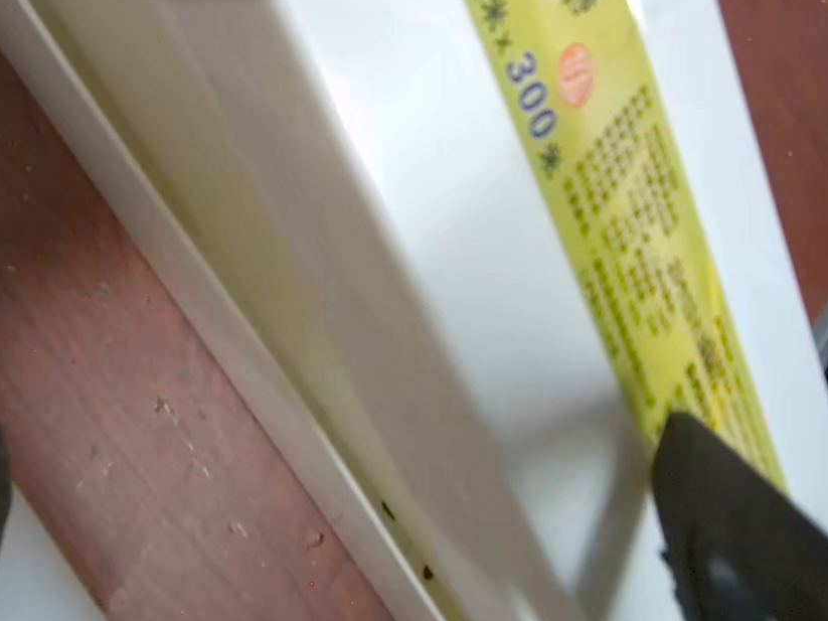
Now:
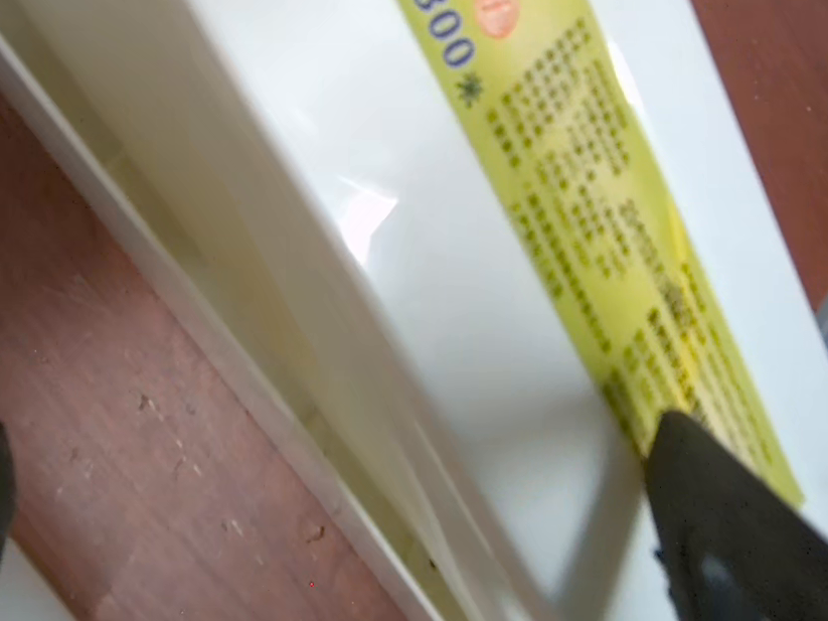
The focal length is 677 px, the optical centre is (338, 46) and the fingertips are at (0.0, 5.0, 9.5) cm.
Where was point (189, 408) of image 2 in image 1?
[201, 413]
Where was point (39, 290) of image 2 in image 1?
[67, 294]
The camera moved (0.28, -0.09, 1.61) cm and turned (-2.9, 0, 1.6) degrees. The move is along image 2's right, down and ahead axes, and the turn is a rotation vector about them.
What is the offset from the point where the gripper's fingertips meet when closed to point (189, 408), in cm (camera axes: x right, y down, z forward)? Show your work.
In image 1: (201, 413)
Lens distortion: small
Without the rotation = (201, 413) rotated by (2.9, 0, -1.6) degrees = (214, 373)
Parallax in y = 373 - 408 = -35 px
Pixels from centre = 373 - 46 = 327 px
Depth = (focal length × move down - pixels from centre × move ahead) / parallax = (677 × (-0.09) - 327 × 1.61) / (-35) = (-60.93 - 526.47) / (-35) = -587.4 / (-35) = 16.8 cm
Right of the camera ≈ -3.7 cm
Down from the camera ≈ 8.4 cm
From the fingertips = (right, down, depth) - fingertips = (-3.7, 8.4, 16.8) - (0.0, 5.0, 9.5) = (-3.7, 3.4, 7.3) cm
If I closed now, would that point be between the fingertips? no
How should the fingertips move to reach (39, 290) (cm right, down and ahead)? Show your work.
In image 1: (67, 294)
Lens distortion: small
Without the rotation = (67, 294) rotated by (2.9, 0, -1.6) degrees = (78, 263)
Parallax in x = 78 - 39 = 39 px
Pixels from centre = 78 - 338 = -260 px
Depth = (focal length × move right - pixels from centre × move ahead) / parallax = (677 × 0.28 - (-260) × 1.61) / 39 = (189.56 - (-418.6)) / 39 = 608.16 / 39 = 15.6 cm
Right of the camera ≈ -6.9 cm
Down from the camera ≈ 5.3 cm
From the fingertips = (right, down, depth) - fingertips = (-6.9, 5.3, 15.6) - (0.0, 5.0, 9.5) = (-6.9, 0.3, 6.1) cm
If I closed now, would that point be between the fingertips? no
